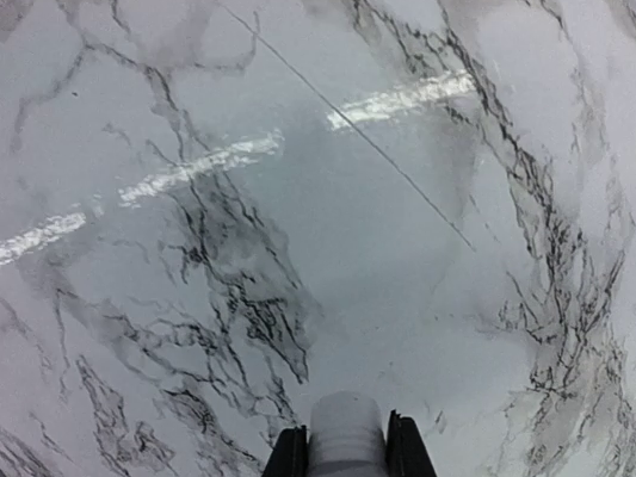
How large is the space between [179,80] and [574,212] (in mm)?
164

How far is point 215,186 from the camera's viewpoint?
14.4 centimetres

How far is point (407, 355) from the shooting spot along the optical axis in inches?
6.36

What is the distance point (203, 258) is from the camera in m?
0.15

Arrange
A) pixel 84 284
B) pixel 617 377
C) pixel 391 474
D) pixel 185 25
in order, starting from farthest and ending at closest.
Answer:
pixel 617 377 > pixel 84 284 > pixel 185 25 > pixel 391 474

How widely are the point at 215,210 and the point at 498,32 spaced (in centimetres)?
12.6

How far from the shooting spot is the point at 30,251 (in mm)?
147

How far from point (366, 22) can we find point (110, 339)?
16.1cm

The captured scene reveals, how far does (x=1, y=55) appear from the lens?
0.416ft

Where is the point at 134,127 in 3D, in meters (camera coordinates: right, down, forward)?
(-0.068, -0.041, 0.137)

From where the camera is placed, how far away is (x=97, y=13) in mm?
126

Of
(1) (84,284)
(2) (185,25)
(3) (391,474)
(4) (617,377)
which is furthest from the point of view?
(4) (617,377)

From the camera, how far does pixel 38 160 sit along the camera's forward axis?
13.8 centimetres

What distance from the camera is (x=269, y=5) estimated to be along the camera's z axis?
0.13 meters

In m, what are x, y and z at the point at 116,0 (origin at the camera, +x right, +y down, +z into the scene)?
(-0.077, -0.090, 0.126)

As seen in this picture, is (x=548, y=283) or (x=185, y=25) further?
(x=548, y=283)

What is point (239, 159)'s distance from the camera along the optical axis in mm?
142

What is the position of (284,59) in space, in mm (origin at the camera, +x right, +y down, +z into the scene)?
(-12, -62, 134)

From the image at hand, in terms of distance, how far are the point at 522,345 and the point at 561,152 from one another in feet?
0.28

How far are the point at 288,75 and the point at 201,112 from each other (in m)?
0.03

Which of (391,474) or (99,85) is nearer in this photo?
(391,474)

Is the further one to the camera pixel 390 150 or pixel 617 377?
pixel 617 377

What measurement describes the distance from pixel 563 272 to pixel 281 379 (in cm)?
12.9
